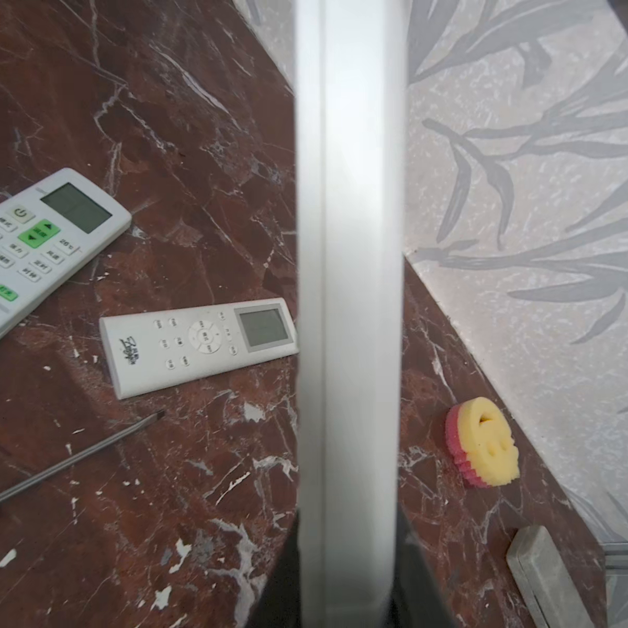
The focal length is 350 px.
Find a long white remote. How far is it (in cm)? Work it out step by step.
Pixel: (168, 347)
Edge pixels: (107, 359), (289, 316)
Span in pixels = sqrt((289 - 107)^2 + (359 - 316)^2) = 187 px
Real span ≈ 15.1 cm
Depth = focal length * real span / span in pixels = 350 * 15.1 / 187 = 28.3 cm
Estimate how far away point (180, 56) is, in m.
0.429
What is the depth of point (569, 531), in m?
0.551
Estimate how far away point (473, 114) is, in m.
0.496
